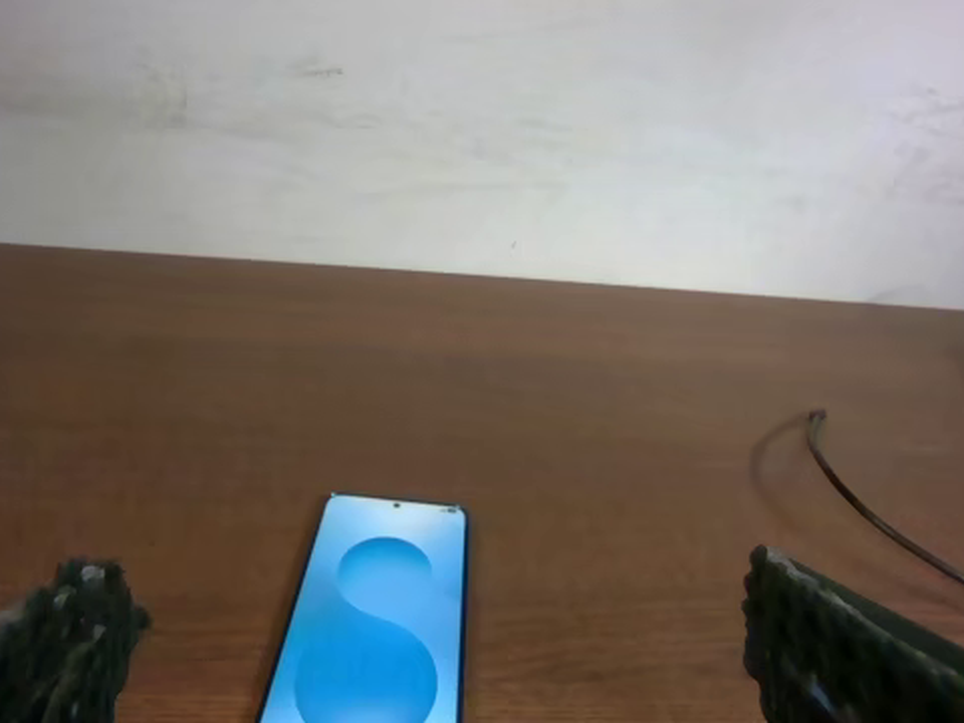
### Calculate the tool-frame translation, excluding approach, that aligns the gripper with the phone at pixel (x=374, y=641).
Left 29 millimetres and down 156 millimetres

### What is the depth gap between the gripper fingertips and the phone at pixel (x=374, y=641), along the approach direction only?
126 millimetres

